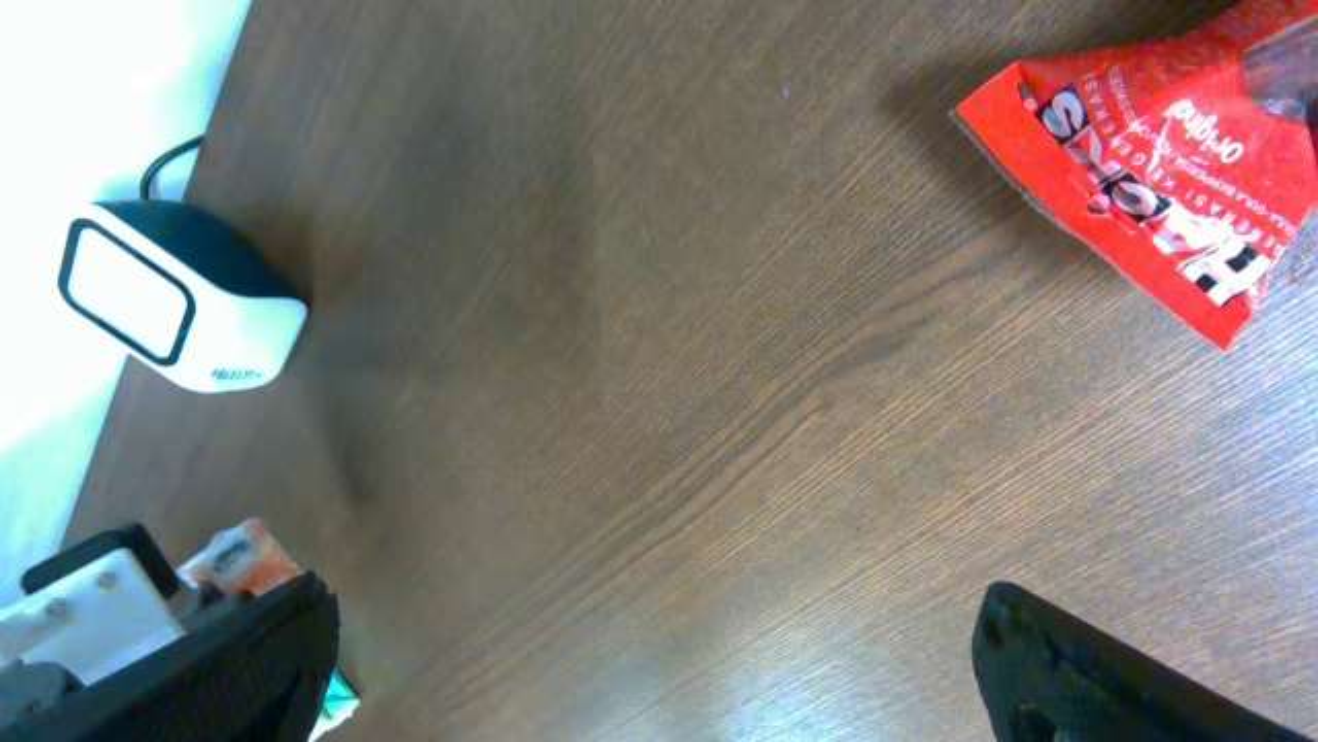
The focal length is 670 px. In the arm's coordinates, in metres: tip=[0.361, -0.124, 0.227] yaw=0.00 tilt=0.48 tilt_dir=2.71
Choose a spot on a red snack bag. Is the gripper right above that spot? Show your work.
Red snack bag: pixel (1146, 135)
Going straight down, the gripper lands at: (877, 339)
Gap right in the image ~ 0.082 m
Gap up in the image ~ 0.080 m
Image right, in the arm's axes = (cos(yaw), sin(yaw)) = (cos(0.00), sin(0.00)) = (1.000, 0.000)
Image up, in the arm's axes = (-sin(yaw), cos(yaw)) = (0.000, 1.000)
Move = gap right * image right + gap up * image up = 0.082 * (1.000, 0.000) + 0.080 * (0.000, 1.000) = (0.082, 0.080) m
Goal = tip + move = (0.361, -0.124) + (0.082, 0.080) = (0.443, -0.044) m
Length of the move = sqrt(0.082**2 + 0.080**2) = 0.115 m
Lined up (within 0.02 m)? 0.115 >= 0.02, so no
